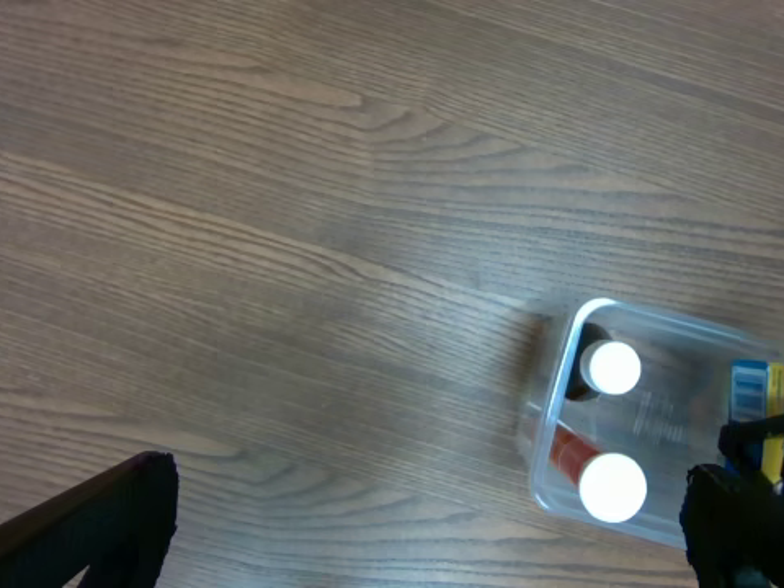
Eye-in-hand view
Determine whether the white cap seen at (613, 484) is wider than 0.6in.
Yes
